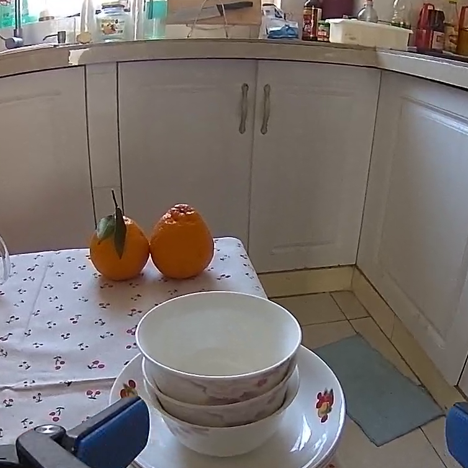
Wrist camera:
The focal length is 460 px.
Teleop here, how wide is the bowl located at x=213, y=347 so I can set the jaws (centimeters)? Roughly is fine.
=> About 11 centimeters.
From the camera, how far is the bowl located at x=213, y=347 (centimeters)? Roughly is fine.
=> 34 centimeters.
